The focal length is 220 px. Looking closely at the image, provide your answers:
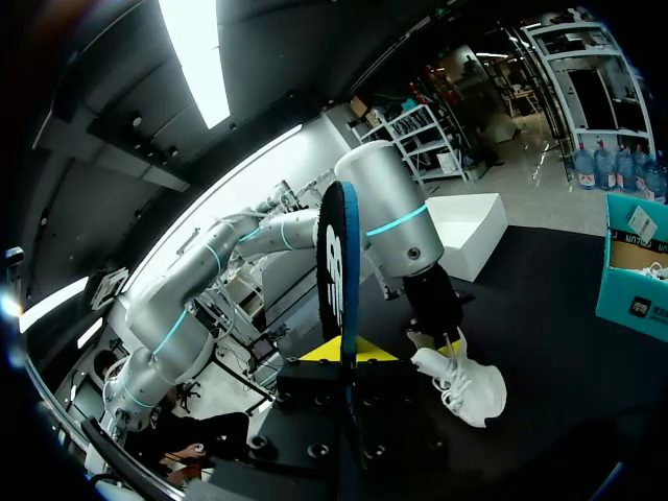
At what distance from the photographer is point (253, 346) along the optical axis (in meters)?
1.776

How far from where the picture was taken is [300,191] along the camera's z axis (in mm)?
3831

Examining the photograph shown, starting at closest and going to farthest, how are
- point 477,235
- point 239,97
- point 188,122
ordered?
1. point 477,235
2. point 188,122
3. point 239,97

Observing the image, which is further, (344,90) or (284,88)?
(344,90)

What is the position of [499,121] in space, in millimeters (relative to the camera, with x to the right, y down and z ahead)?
(3331, -3012, 3329)

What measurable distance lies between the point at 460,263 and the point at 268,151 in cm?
478.4

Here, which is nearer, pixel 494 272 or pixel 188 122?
pixel 494 272

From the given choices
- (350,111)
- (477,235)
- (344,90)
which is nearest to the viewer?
(477,235)

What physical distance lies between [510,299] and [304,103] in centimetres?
542.0

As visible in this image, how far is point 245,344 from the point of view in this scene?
6.121ft

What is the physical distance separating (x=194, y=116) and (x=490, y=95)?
599.8 cm

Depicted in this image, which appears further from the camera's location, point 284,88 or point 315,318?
point 284,88

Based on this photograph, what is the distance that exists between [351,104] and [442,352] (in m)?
5.416

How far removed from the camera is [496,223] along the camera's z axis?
2.022 ft

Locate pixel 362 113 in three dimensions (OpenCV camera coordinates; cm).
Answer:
(29.0, -320.0, 413.3)

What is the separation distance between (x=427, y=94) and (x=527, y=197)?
2084 millimetres

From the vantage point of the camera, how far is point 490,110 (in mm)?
3402

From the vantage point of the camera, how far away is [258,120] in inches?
152.37

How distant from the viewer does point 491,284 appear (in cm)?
54.8

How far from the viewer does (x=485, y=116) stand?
135.98 inches

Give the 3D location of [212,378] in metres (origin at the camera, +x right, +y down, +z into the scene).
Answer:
(-2.410, 2.134, 2.860)

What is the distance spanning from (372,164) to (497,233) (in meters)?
0.604

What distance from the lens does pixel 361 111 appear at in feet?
13.454
